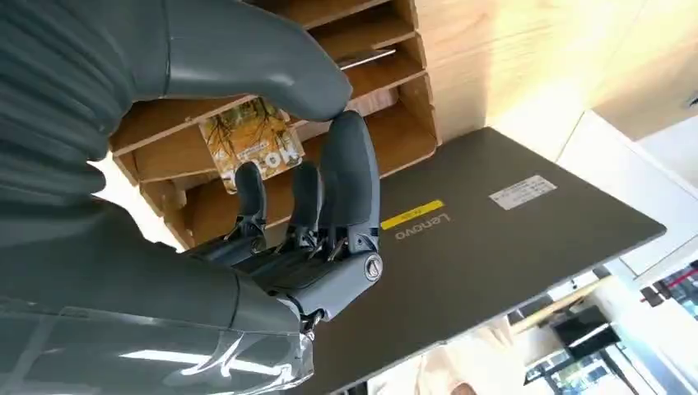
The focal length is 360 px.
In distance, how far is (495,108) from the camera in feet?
1.57

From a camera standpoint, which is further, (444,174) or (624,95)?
(624,95)

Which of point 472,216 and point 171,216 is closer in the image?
point 171,216

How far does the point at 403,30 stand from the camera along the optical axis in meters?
0.23

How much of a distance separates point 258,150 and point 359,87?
79 millimetres

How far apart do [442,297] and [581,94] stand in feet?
1.45

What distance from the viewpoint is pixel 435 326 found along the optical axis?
279mm

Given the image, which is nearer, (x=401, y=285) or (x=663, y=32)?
(x=401, y=285)

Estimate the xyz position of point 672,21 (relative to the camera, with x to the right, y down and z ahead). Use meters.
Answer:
(0.445, -0.247, 0.488)

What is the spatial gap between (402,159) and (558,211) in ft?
0.62

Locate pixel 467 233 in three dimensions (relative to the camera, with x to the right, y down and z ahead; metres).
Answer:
(0.116, 0.032, 0.348)

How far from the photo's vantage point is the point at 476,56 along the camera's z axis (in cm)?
39.1

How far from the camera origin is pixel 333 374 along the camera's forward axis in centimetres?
26.7

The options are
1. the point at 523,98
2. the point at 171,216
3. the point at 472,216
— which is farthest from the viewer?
the point at 523,98

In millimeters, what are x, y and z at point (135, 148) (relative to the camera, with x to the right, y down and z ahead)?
(-137, -34, 227)

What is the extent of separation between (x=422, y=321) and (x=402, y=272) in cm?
5.4

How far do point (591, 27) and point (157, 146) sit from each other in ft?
1.63

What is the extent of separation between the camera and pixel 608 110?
61.8 centimetres

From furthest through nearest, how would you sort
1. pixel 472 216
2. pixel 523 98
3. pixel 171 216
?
pixel 523 98 → pixel 472 216 → pixel 171 216

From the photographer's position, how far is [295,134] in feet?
0.76

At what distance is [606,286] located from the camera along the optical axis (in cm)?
274.3

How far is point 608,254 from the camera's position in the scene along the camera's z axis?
295 millimetres

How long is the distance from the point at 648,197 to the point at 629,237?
1.014 ft
